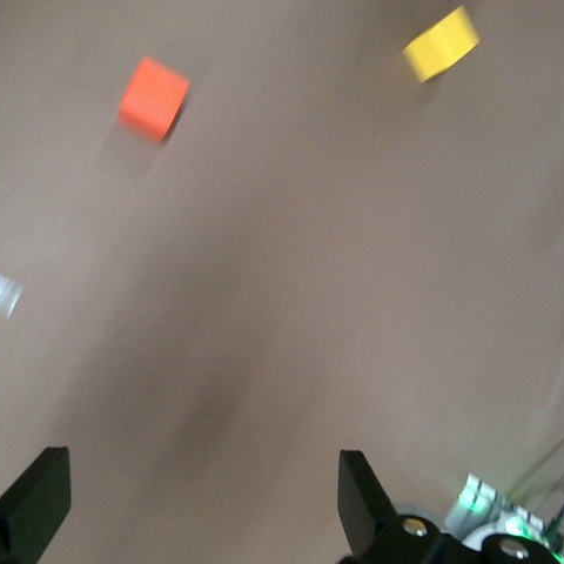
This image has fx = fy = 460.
- How wide is the yellow cube at (441, 44), so I know how far to open the claw (millimetres)?
- Edge to edge, the yellow cube at (441, 44) spans 52 millimetres.
- Between the yellow cube at (441, 44) and the orange cube at (152, 98), which is at greater depth?
- Ranking the yellow cube at (441, 44) and the orange cube at (152, 98) by depth, the farther comes out as the yellow cube.
- What is the direct line distance between the yellow cube at (441, 44) and the orange cube at (152, 98) (millimetres)?
- The estimated distance from the orange cube at (152, 98) to the yellow cube at (441, 44) is 361 millimetres.
